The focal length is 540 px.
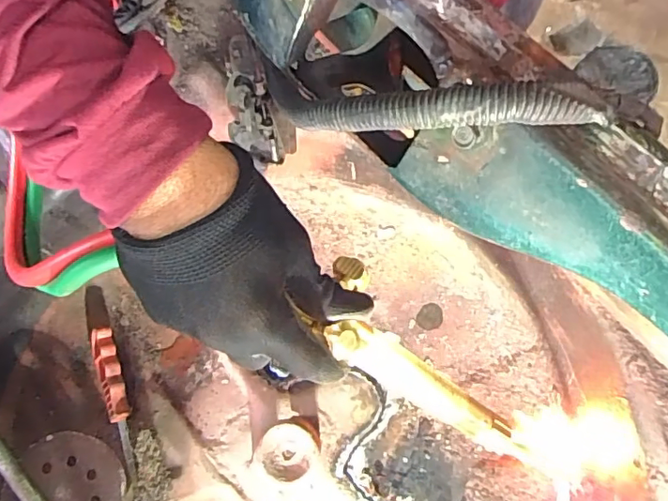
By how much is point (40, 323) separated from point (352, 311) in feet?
1.313

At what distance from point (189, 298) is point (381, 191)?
0.331 metres

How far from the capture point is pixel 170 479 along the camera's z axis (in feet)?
1.610

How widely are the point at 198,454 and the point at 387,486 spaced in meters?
0.186

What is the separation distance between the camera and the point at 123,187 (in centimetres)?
24.9

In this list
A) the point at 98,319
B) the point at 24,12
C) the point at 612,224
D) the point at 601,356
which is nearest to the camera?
the point at 612,224

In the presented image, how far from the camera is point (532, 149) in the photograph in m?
0.205

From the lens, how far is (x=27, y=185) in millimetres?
442

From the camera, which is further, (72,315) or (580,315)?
(72,315)

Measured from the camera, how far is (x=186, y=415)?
526 millimetres

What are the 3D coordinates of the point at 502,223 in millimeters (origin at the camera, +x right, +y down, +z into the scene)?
(69, -11, 230)

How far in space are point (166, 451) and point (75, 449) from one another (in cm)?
9.8

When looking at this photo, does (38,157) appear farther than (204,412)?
No

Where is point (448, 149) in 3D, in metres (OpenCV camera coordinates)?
(0.047, -0.041, 0.229)

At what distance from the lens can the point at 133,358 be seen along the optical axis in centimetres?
55.8

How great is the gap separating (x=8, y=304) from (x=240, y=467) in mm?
275

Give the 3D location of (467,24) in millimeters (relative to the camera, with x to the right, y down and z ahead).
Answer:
(52, -89, 222)

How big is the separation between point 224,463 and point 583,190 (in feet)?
1.378

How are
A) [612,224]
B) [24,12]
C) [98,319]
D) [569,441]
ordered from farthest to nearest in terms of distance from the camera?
[98,319] → [569,441] → [24,12] → [612,224]

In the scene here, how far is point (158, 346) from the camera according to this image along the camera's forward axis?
0.567 m

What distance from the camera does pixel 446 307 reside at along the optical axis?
0.571 m

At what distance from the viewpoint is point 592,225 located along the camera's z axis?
0.205 m

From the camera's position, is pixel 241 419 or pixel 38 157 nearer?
pixel 38 157
